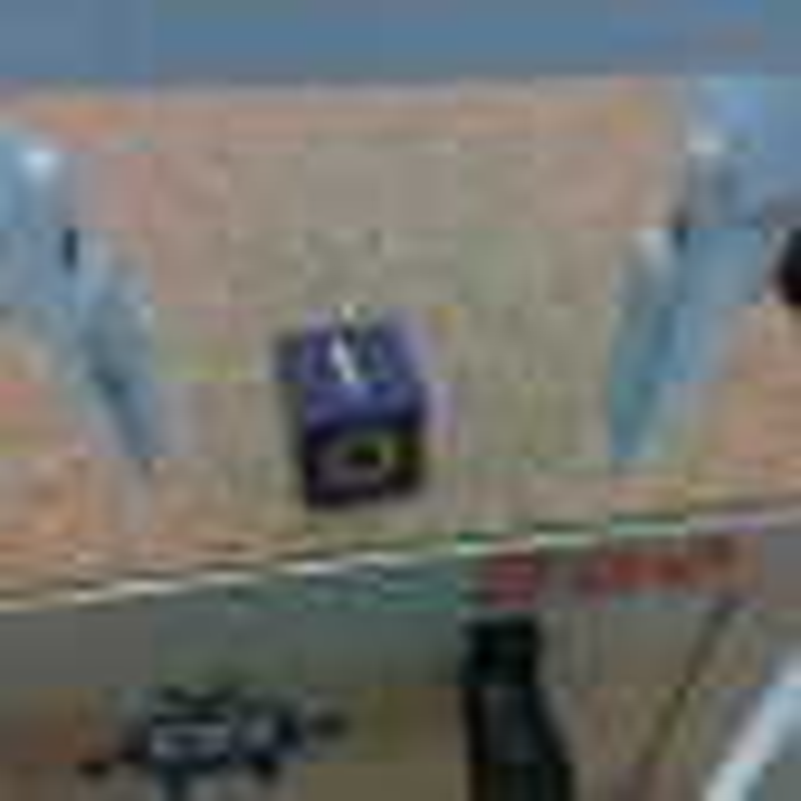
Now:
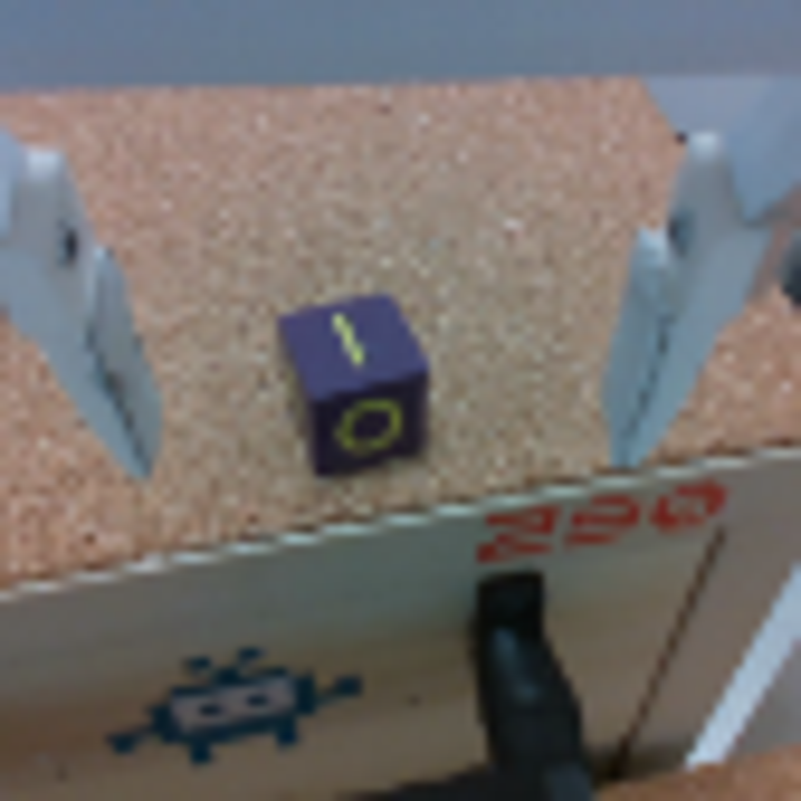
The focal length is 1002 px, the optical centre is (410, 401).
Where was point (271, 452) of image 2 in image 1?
[260, 478]
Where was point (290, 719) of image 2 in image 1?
[270, 756]
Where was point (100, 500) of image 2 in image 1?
[76, 518]
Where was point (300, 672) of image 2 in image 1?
[281, 708]
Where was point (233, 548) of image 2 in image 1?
[212, 576]
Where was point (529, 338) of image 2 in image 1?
[538, 376]
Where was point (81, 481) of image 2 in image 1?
[59, 497]
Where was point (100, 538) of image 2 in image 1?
[71, 558]
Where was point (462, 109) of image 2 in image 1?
[487, 134]
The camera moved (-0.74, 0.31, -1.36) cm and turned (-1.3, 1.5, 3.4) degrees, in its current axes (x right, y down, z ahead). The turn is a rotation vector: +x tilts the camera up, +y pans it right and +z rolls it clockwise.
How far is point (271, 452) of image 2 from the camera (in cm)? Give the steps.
Match in image 1: (260, 478)
Lens distortion: small
Without the rotation = (260, 478) rotated by (1.3, -1.5, -3.4) degrees = (238, 465)
Disparity in x = 238 - 271 = -33 px
Pixels from centre = 238 - 410 = -172 px
Depth = (focal length × move right - pixels from centre × move ahead) / disparity = (1002 × (-0.74) - (-172) × (-1.36)) / (-33) = (-741.48 - 233.92) / (-33) = -975.4 / (-33) = 29.6 cm
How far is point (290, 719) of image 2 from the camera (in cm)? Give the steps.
Match in image 1: (270, 756)
Lens distortion: small
Without the rotation = (270, 756) rotated by (1.3, -1.5, -3.4) degrees = (265, 740)
Disparity in x = 265 - 290 = -25 px
Pixels from centre = 265 - 410 = -145 px
Depth = (focal length × move right - pixels from centre × move ahead) / disparity = (1002 × (-0.74) - (-145) × (-1.36)) / (-25) = (-741.48 - 197.2) / (-25) = -938.68 / (-25) = 37.5 cm
